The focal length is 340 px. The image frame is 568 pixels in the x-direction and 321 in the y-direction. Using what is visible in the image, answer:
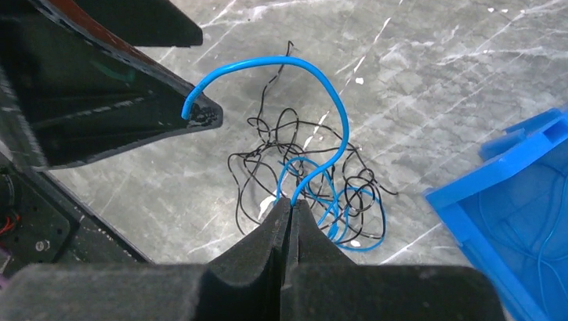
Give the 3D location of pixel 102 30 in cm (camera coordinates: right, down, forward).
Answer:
(-6.9, -4.9, 13.3)

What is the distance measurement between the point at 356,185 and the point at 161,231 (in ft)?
0.646

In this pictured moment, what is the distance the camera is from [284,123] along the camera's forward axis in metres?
0.315

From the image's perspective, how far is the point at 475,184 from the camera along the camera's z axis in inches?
7.21

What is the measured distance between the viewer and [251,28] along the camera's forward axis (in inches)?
12.99

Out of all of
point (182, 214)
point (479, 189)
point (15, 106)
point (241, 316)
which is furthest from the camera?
point (182, 214)

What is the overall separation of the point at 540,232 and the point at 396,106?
14.9cm

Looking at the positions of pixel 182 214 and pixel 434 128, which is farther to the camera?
pixel 182 214

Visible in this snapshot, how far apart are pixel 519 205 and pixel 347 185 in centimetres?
13.6

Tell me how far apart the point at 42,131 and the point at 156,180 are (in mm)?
216

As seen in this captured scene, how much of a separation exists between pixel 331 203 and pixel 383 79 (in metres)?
0.118

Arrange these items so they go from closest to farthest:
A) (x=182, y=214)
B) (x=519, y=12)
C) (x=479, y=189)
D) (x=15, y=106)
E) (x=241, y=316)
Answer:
(x=241, y=316) < (x=15, y=106) < (x=479, y=189) < (x=519, y=12) < (x=182, y=214)

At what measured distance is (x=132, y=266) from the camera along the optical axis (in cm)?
3.4

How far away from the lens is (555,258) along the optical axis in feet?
0.796

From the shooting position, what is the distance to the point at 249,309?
4.8cm

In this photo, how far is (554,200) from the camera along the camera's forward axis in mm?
247

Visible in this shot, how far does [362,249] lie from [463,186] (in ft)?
0.393

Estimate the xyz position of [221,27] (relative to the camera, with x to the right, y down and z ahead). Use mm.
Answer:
(-61, -131, 339)

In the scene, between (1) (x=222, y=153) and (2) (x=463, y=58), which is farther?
(1) (x=222, y=153)

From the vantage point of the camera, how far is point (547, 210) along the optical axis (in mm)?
248

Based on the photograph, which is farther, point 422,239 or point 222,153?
point 222,153

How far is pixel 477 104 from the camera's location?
0.270m

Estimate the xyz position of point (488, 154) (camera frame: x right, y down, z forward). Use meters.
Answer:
(0.158, -0.004, 0.251)
